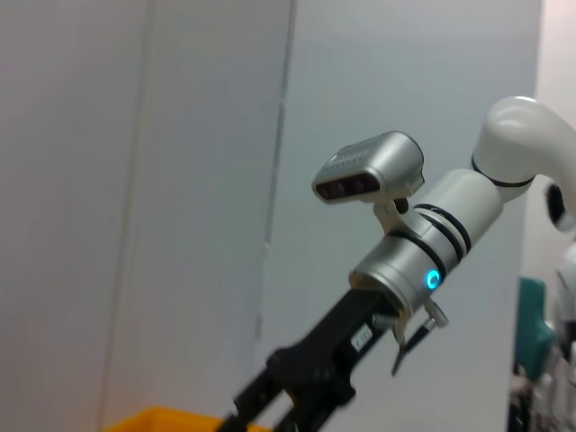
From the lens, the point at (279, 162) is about 92.7 centimetres away.
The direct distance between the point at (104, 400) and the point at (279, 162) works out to 49.4 centimetres.
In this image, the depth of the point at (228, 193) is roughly 77.4 centimetres.
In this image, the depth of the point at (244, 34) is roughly 77.6 centimetres.
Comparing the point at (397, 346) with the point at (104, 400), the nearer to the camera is the point at (104, 400).
